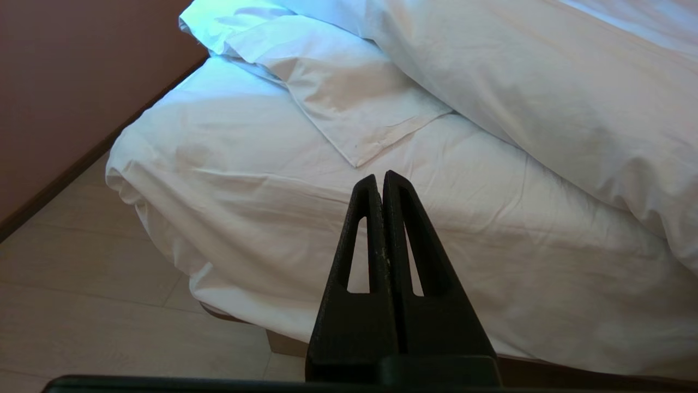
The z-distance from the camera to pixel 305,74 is 49.4cm.
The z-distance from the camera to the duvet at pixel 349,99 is 49.6cm.
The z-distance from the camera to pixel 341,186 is 43.0cm.
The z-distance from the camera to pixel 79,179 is 121.3cm.
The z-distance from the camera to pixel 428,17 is 47.2cm.
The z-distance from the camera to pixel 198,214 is 46.3cm.
